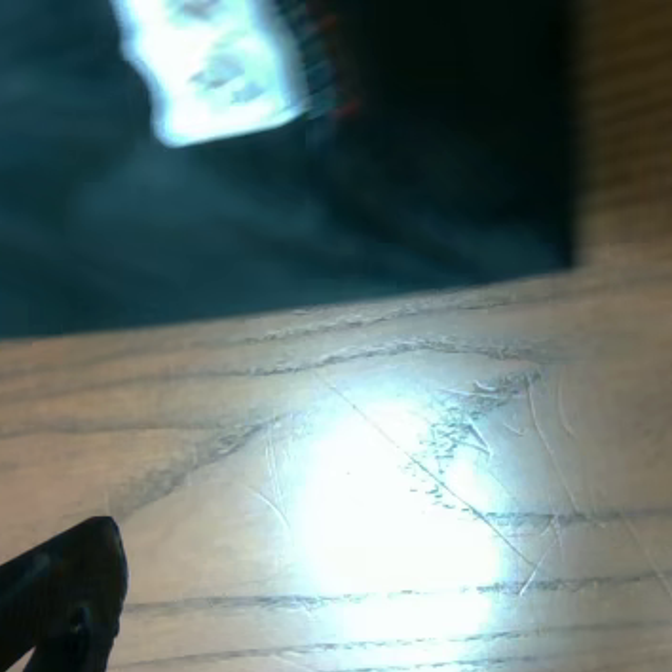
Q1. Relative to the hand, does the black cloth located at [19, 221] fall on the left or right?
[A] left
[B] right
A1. [A] left

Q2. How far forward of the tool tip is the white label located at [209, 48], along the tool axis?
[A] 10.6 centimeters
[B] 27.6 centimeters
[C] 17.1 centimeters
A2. [A] 10.6 centimeters

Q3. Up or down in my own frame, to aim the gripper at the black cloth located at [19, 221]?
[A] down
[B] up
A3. [B] up

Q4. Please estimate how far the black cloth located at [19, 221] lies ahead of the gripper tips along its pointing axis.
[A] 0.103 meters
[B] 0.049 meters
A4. [A] 0.103 meters

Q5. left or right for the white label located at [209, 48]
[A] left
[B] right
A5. [A] left

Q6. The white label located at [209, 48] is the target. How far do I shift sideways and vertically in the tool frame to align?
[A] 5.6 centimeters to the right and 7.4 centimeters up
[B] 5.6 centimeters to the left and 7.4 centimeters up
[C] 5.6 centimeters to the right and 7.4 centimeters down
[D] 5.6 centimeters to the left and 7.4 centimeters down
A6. [B] 5.6 centimeters to the left and 7.4 centimeters up

